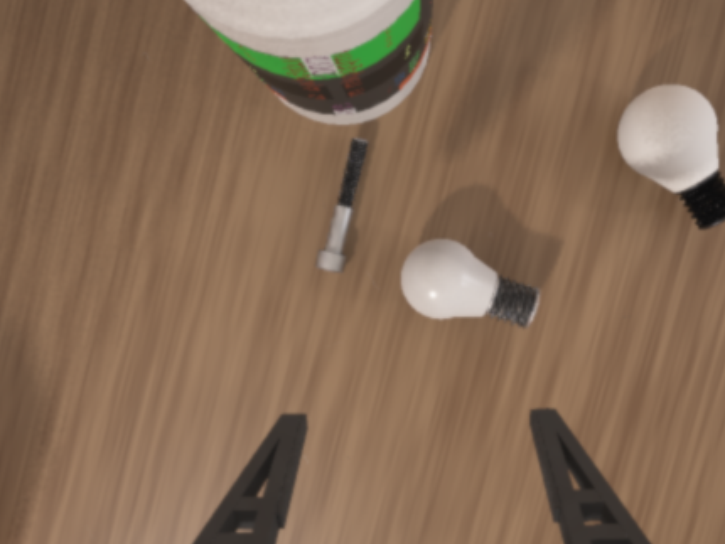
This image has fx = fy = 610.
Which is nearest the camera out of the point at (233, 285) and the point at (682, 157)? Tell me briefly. Looks like the point at (682, 157).
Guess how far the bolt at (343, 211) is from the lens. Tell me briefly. Depth: 18.8 cm.
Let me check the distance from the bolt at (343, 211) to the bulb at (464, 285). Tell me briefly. Looks like 4.5 cm.
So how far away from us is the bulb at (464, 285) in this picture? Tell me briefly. It's about 17.1 cm away.
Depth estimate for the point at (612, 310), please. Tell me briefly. I'd say 19.0 cm.
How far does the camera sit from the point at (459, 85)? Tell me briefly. I'd say 19.0 cm.
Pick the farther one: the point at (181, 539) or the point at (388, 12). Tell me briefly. The point at (181, 539) is deeper.
